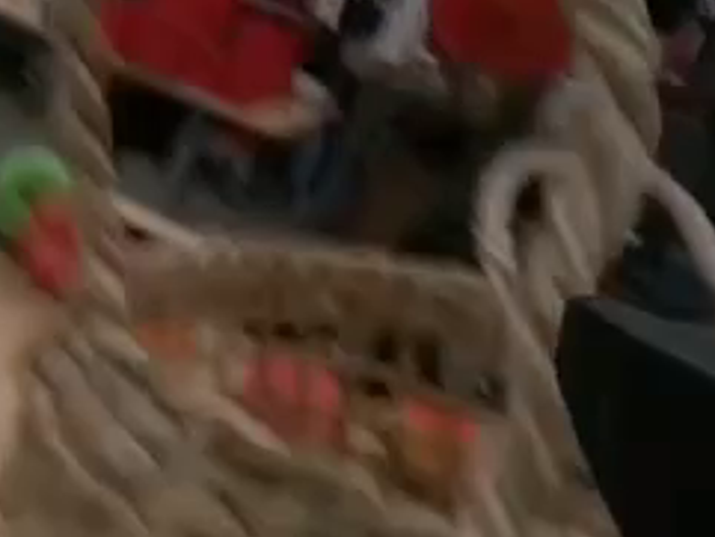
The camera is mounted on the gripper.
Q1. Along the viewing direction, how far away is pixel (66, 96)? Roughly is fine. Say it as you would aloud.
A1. Seven inches

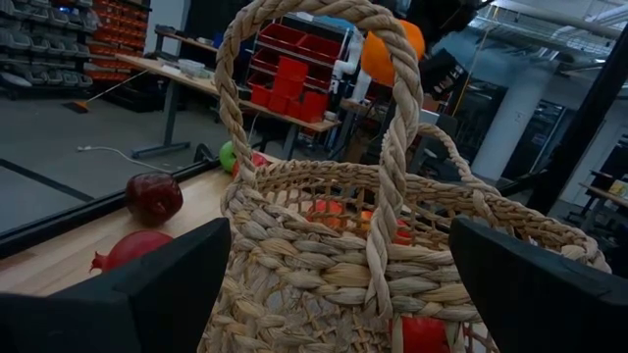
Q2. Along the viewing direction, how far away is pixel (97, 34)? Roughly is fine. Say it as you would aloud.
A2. One hundred sixty-one inches

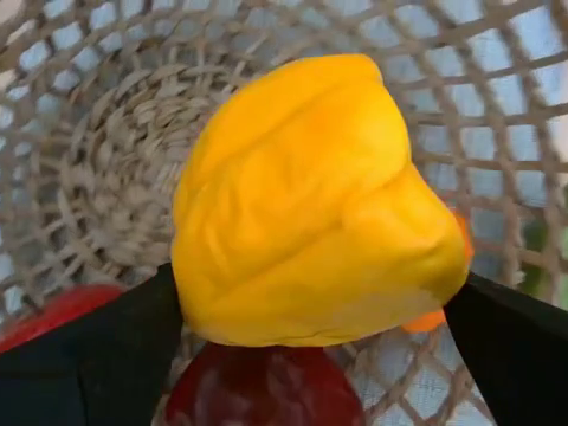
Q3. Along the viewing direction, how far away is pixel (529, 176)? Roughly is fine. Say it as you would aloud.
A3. Seven inches

